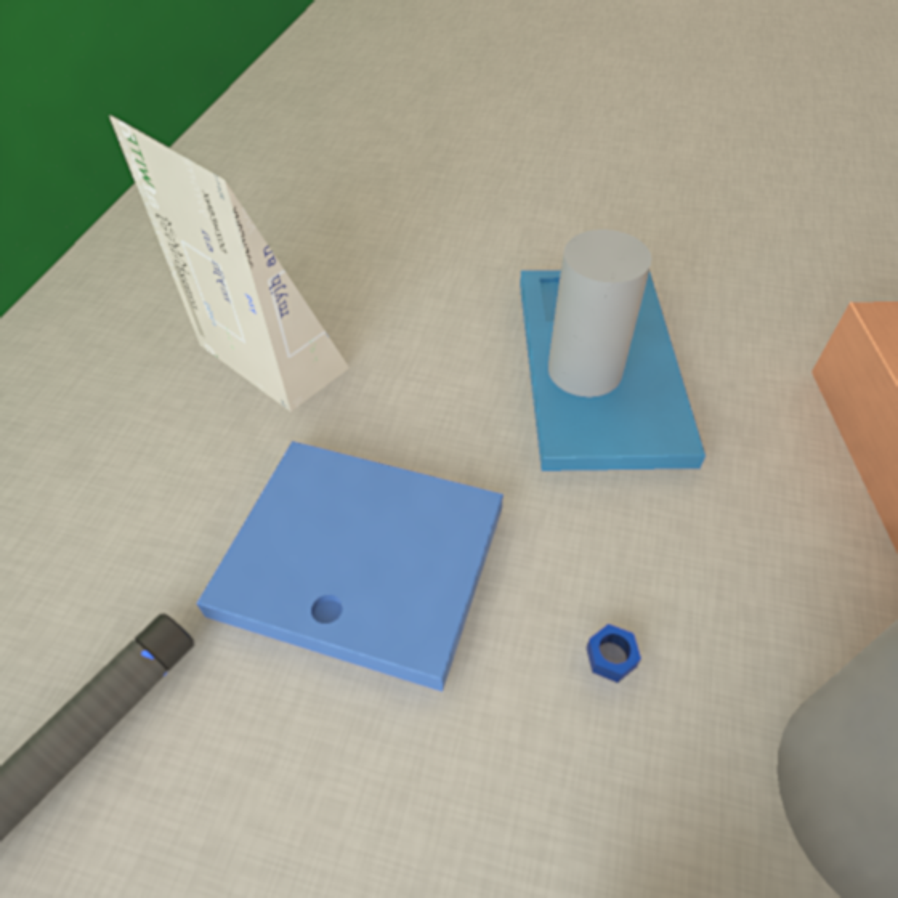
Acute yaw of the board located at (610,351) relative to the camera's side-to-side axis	89°
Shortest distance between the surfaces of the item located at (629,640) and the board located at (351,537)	4.4 centimetres
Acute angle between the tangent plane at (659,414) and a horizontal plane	0°
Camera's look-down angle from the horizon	52°
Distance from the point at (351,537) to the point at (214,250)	12.3 centimetres
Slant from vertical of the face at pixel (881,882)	0°
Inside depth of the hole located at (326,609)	0.5 centimetres
